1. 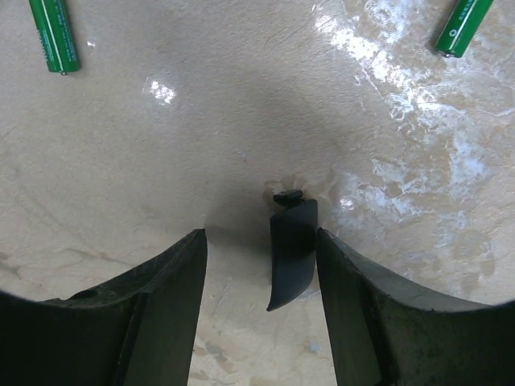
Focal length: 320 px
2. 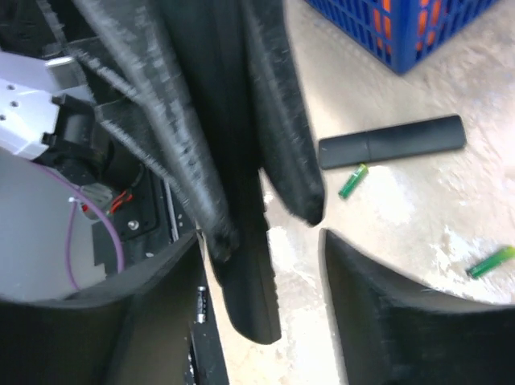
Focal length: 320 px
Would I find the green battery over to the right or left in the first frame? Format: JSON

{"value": "left"}

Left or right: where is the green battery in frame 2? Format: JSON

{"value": "right"}

